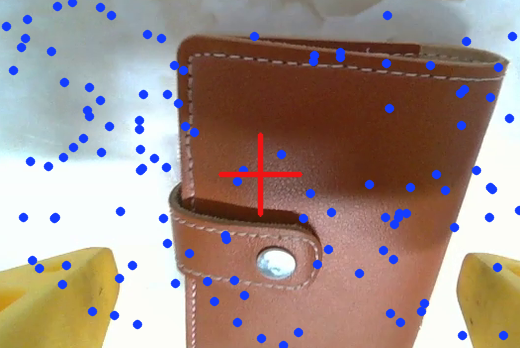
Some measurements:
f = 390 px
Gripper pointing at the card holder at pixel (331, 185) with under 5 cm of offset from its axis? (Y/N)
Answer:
Y
